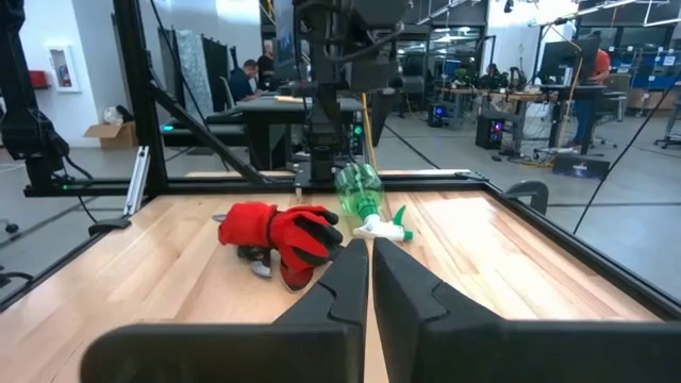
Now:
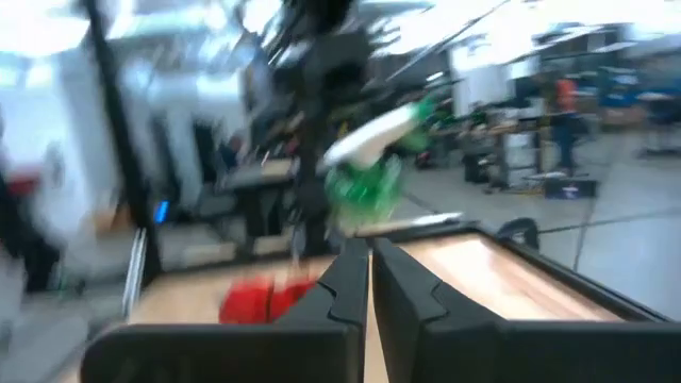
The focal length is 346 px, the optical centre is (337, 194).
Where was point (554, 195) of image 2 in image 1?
[563, 171]
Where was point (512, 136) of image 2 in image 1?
[532, 105]
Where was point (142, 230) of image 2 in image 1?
[144, 148]
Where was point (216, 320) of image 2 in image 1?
[214, 241]
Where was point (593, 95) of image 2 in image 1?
[626, 72]
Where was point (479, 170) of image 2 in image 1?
[491, 136]
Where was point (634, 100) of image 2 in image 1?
[671, 85]
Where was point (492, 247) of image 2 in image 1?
[496, 206]
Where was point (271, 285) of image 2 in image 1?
[273, 212]
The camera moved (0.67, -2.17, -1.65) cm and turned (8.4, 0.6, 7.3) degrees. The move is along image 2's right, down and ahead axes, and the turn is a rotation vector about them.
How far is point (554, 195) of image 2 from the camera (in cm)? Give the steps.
Same point in image 1: (563, 171)
Lens distortion: small
Without the rotation = (563, 171) rotated by (-8.4, -0.6, -7.3) degrees = (555, 194)
Disparity in x = 555 - 554 = 1 px, too small to triangulate
Depth by eye ≈ 409.5 cm
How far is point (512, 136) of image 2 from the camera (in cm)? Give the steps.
Same point in image 1: (532, 105)
Lens distortion: small
Without the rotation = (532, 105) rotated by (-8.4, -0.6, -7.3) degrees = (512, 135)
Disparity in y = 135 - 136 = -1 px, too small to triangulate
Depth by eye ≈ 482.5 cm
